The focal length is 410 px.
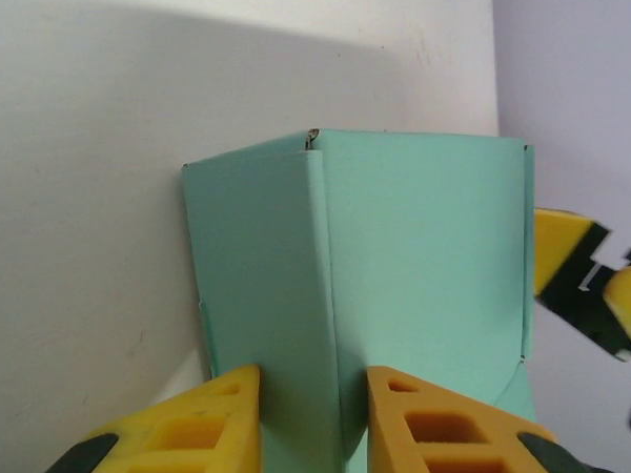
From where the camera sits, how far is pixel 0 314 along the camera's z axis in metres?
0.066

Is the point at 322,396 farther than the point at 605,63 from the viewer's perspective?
No

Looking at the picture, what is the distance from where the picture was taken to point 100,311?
8.1 cm

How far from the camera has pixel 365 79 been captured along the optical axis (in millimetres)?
195

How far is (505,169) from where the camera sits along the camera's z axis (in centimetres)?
15.8

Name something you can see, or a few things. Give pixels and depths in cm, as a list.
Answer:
- paper box (392,259): 9.6 cm

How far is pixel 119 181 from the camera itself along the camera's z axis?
0.085 m

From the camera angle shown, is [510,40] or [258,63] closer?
[258,63]

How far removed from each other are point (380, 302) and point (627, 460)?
0.858 m

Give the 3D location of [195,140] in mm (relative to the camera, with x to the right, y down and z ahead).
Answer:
(-30, -24, 103)

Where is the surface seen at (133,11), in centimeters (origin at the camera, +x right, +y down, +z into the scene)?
(-4.0, -4.9, 8.8)

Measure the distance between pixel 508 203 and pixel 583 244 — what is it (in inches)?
4.32

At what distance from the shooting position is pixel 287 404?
86 millimetres

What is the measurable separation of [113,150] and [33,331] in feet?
0.124

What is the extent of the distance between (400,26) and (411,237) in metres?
0.183

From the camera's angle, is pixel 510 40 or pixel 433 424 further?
pixel 510 40

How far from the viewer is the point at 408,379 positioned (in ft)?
0.270

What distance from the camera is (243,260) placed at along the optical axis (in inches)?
3.42
